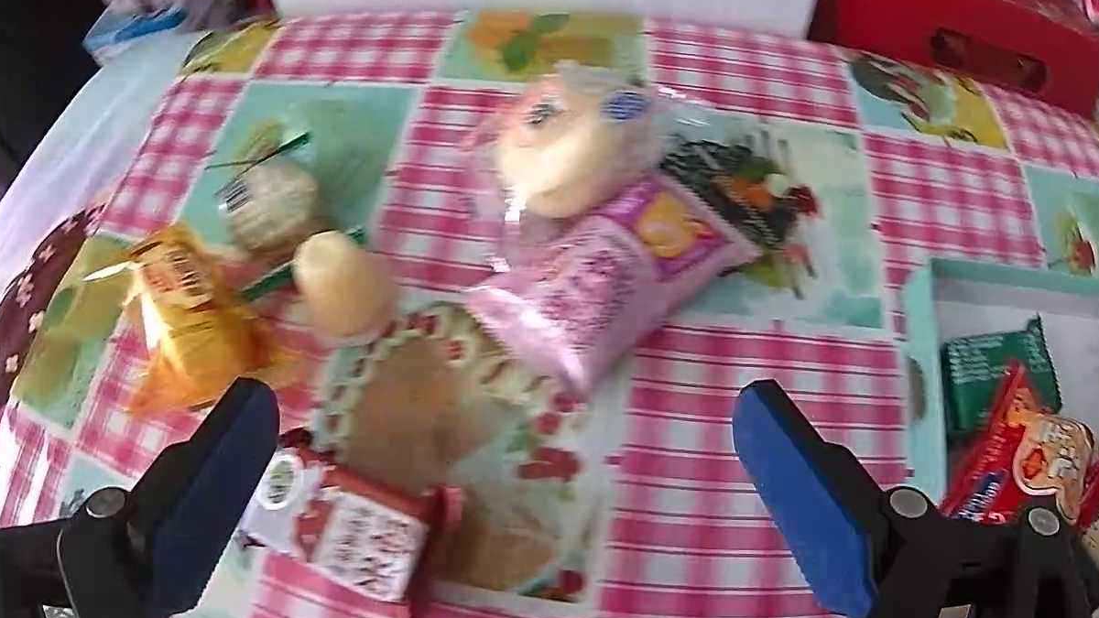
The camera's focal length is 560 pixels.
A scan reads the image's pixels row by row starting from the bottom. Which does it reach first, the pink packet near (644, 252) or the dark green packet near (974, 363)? The dark green packet
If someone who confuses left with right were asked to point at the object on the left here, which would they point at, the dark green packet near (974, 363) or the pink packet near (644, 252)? The dark green packet
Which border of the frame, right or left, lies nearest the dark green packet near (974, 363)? Right
